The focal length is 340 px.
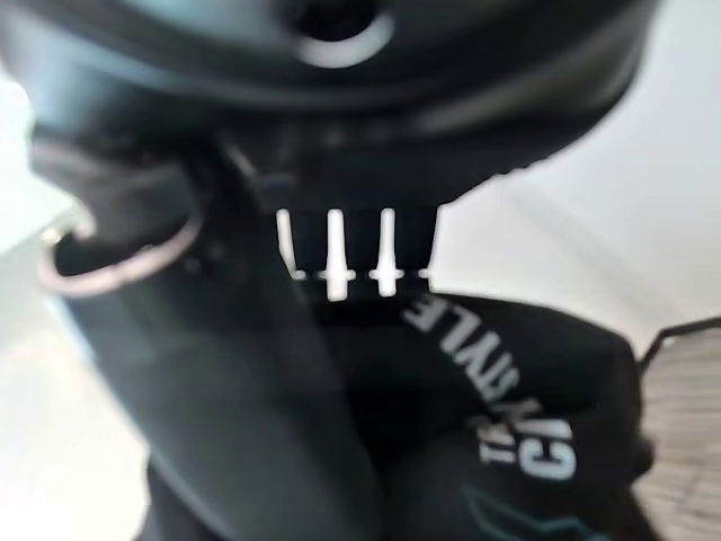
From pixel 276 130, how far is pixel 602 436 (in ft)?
0.289

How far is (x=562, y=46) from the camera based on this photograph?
49 millimetres

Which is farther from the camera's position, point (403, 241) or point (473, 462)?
point (403, 241)

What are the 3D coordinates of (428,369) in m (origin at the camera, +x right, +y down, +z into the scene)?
(0.016, 0.020, 0.077)

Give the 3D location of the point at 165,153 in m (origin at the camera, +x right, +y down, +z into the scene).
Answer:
(-0.030, -0.020, 0.052)

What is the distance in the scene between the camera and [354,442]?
70mm

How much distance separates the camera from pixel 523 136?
0.061 metres

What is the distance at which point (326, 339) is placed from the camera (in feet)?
0.259

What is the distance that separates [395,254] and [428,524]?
0.069 m

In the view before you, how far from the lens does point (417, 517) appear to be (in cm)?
6.8

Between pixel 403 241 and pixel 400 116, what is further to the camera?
pixel 403 241

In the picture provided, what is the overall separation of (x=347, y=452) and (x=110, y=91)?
0.233 ft

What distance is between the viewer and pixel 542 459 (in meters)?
0.069

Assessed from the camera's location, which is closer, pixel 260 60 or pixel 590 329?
pixel 260 60

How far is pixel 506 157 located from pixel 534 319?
41 mm

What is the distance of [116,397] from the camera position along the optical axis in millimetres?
58

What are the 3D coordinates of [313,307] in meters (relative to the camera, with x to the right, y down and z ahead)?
(-0.012, 0.006, 0.088)

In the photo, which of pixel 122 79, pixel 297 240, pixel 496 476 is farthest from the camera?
pixel 297 240

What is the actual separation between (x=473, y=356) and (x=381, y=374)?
22 millimetres

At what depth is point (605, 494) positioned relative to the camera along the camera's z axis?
0.068m

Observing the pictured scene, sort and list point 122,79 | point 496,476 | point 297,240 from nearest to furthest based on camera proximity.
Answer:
1. point 122,79
2. point 496,476
3. point 297,240

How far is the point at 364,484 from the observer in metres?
0.069

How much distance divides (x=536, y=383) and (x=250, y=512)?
6.6 cm
